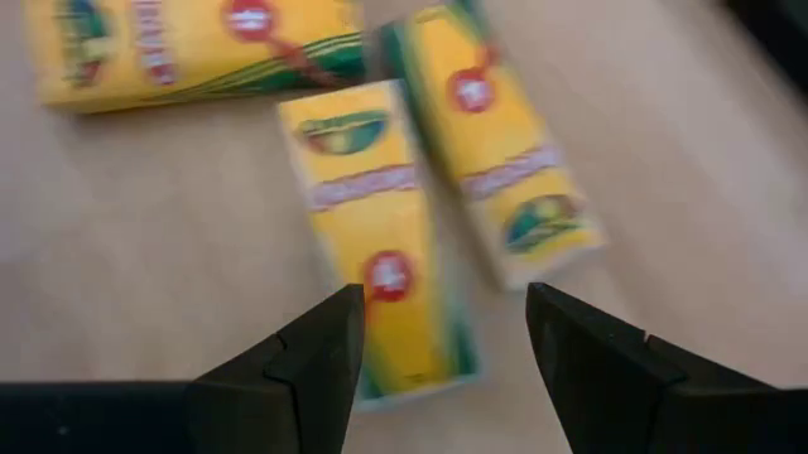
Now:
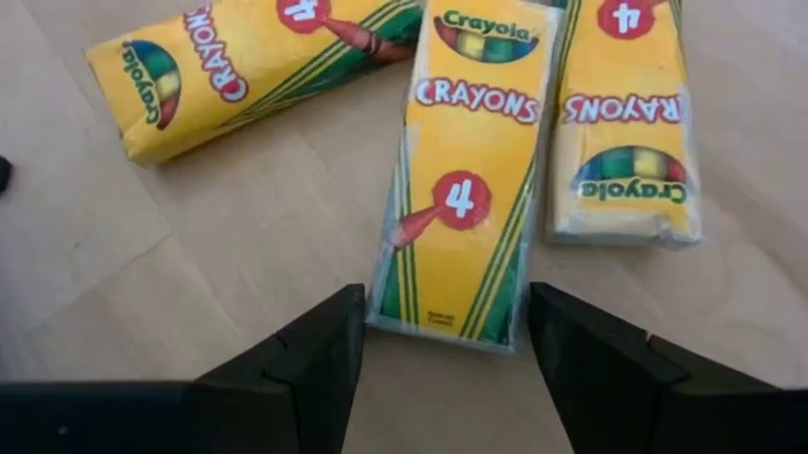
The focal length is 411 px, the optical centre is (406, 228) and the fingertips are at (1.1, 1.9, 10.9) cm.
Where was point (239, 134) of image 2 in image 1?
[166, 109]
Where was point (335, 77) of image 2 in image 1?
[269, 87]
